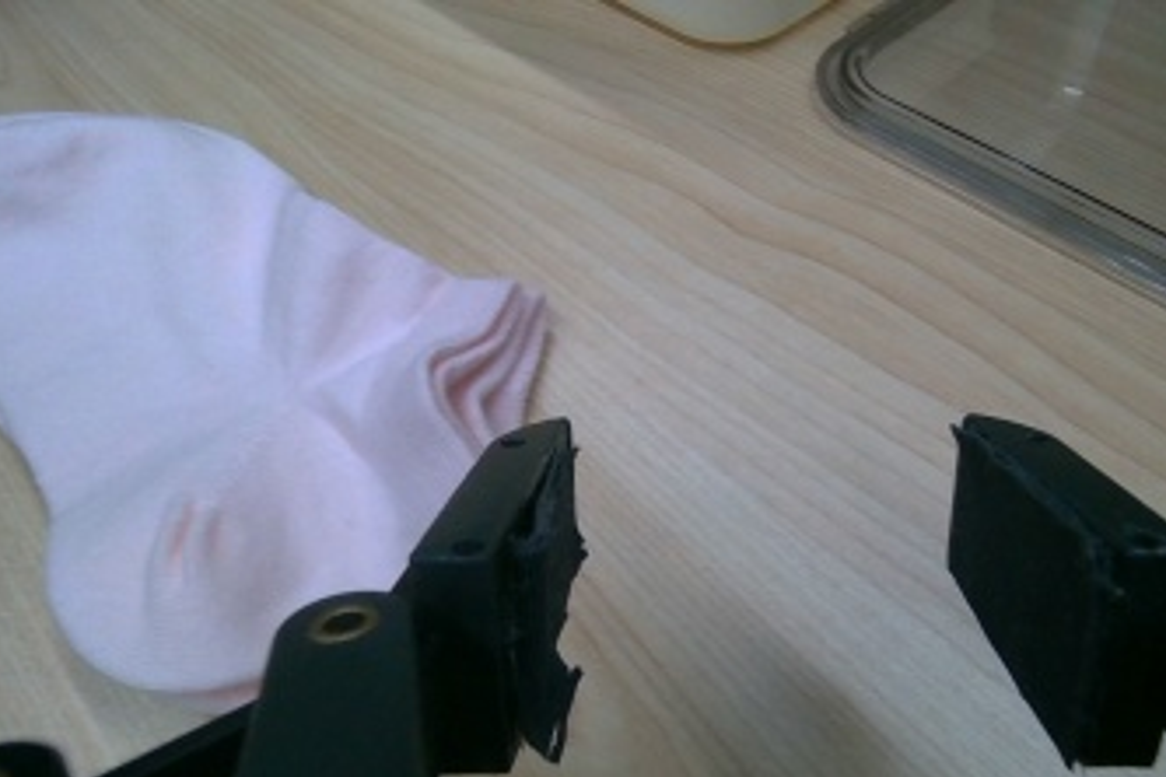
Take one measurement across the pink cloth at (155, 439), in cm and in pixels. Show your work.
Physical size ~ 11.3 cm
Endpoints: (60, 626), (290, 177)
Size in pixels = sqrt((290 - 60)**2 + (626 - 177)**2) = 504 px
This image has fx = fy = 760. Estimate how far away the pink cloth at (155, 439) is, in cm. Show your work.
Distance from the camera = focal length * physical size / size in pixels = 760 * 11.3 / 504 = 17.0 cm
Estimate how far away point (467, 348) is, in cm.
16.5
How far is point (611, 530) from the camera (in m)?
0.145
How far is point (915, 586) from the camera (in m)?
0.139
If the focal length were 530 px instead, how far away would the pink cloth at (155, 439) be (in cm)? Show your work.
Distance from the camera = focal length * physical size / size in pixels = 530 * 11.3 / 504 = 11.9 cm
